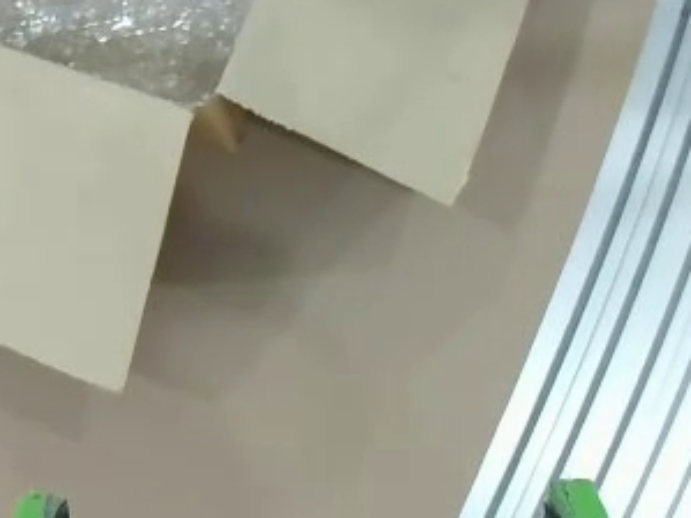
Determine the distance from the spot at pixel x=202, y=93 to the spot at pixel x=366, y=63. Measure in mm. -> 95 mm
Give me the depth of the spot at pixel x=202, y=93. Measure in mm. -> 378 mm
Can you tell how far the spot at pixel x=278, y=354 is from the camera? Measure in mm. -> 395 mm
What's the camera-distance offset of the spot at pixel x=333, y=206 beyond the spot at pixel x=366, y=63? Measure in mm. -> 80 mm
